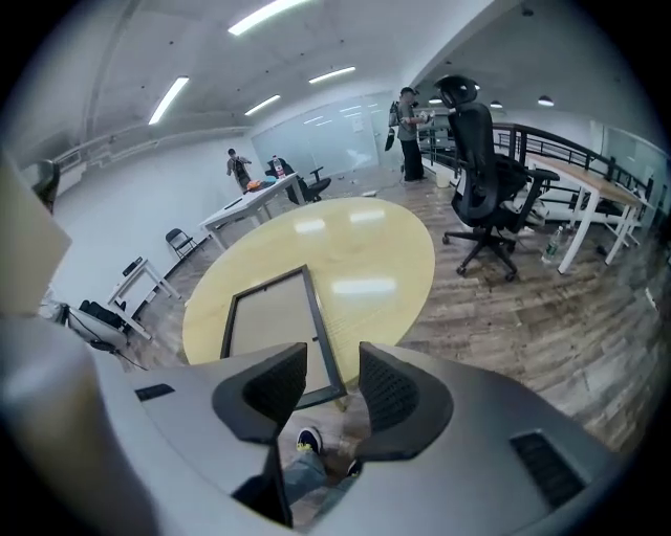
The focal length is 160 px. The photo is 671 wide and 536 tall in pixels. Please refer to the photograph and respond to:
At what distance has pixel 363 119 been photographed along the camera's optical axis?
376.1 centimetres

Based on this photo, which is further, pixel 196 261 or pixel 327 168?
pixel 327 168

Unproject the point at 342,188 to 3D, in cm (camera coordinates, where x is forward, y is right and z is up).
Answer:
(332.1, 20.2, 171.4)

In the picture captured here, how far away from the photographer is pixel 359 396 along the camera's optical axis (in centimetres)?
61.7

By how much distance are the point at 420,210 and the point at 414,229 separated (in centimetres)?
178.4

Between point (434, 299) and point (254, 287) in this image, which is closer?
point (254, 287)

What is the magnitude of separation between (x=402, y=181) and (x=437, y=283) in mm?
2603

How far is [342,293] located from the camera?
226 mm

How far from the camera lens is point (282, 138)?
14.756ft

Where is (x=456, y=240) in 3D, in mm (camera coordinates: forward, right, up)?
(1188, 1090, 227)

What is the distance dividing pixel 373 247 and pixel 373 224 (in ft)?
0.290

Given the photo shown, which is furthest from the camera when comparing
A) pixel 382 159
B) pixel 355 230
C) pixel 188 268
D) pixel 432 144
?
pixel 382 159

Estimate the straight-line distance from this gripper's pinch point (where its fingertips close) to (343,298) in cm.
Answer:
11.4

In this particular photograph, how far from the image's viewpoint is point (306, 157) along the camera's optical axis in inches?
189.67

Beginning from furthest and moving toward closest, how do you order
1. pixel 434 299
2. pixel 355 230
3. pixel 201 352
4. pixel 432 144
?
1. pixel 432 144
2. pixel 434 299
3. pixel 355 230
4. pixel 201 352

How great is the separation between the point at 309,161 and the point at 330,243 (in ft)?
19.156

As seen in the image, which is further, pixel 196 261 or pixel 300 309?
pixel 196 261

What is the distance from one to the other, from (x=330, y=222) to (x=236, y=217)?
85.3 cm

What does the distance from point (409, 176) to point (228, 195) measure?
4.975 meters

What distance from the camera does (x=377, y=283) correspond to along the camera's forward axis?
0.221 meters

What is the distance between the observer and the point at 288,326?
0.652 feet

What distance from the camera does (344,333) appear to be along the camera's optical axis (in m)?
0.178

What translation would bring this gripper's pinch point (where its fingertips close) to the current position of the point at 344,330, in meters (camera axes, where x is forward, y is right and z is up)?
(0.075, 0.020, -0.024)

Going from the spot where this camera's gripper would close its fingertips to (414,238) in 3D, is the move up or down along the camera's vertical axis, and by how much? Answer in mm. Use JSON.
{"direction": "up", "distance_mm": 104}

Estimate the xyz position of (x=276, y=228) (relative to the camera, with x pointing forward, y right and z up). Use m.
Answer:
(0.501, -0.188, 0.123)

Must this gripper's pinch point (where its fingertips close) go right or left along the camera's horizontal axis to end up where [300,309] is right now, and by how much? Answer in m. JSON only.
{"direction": "left", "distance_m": 0.039}

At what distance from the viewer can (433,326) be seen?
2.495ft
